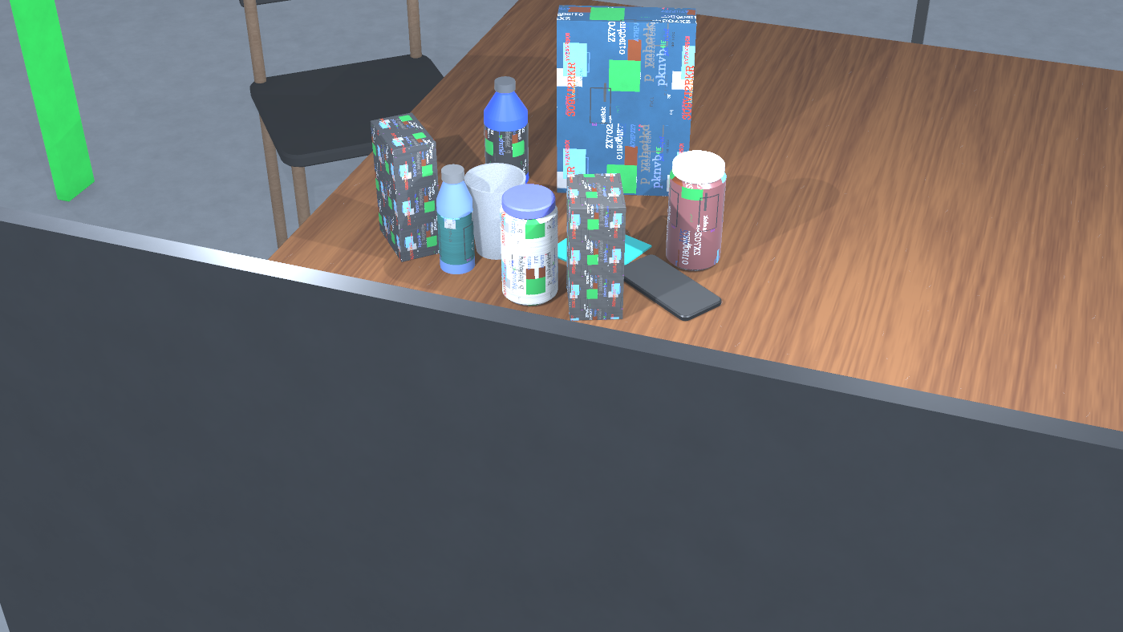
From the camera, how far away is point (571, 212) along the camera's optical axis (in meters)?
1.692

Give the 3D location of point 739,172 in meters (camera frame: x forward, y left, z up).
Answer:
(2.106, -0.272, 0.218)

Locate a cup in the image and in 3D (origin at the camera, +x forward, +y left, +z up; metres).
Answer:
(489,203), at (1.842, 0.096, 0.150)

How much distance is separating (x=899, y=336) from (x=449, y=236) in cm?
60.0

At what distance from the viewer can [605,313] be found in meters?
1.782

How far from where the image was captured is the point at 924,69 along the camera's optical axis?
240.7 cm

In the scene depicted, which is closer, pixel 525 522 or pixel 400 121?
pixel 525 522

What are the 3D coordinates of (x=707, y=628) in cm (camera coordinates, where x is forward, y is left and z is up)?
(115.5, -12.2, -26.1)

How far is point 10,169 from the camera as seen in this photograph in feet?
12.597

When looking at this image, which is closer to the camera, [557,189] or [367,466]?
[367,466]

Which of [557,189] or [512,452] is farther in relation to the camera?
[557,189]

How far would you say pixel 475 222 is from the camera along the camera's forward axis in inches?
74.00

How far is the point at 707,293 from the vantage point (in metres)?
1.822

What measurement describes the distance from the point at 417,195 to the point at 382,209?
0.314 ft

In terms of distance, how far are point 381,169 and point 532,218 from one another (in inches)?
10.41

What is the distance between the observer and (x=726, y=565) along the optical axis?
3.634 ft

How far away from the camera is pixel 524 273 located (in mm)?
1778

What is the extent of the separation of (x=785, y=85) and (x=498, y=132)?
598 mm
